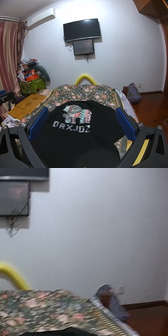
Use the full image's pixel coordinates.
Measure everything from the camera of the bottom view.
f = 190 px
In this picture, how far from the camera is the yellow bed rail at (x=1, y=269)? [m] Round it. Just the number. 1.4
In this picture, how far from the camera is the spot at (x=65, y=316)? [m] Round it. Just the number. 0.8
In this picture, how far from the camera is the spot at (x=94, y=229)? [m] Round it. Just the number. 1.8
